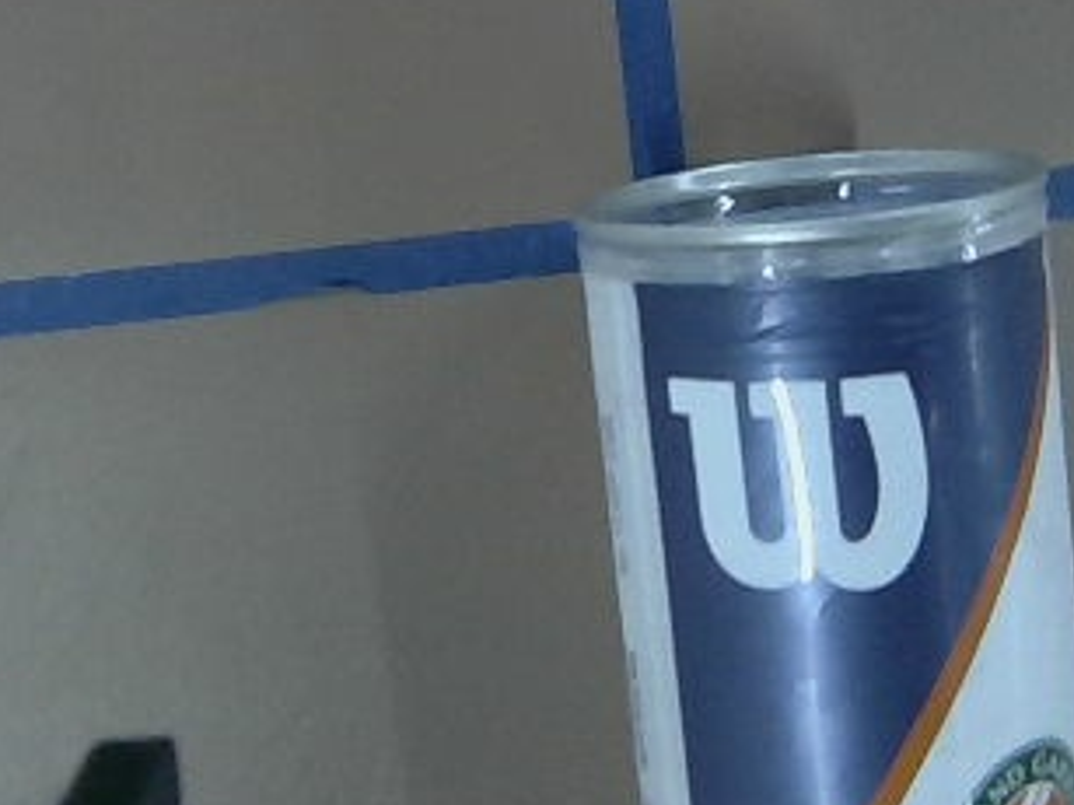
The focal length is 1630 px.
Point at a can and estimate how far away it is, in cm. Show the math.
Pixel: (823, 330)
Edges: (625, 610), (1072, 574)
Apparent span = √((1072 - 625)² + (610 - 574)²) = 448 px
Physical span ≈ 6.6 cm
Depth = focal length · physical span / apparent span = 1630 · 6.6 / 448 = 24.0 cm
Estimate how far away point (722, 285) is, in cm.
22.8
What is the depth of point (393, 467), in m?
0.297
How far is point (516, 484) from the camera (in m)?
0.299
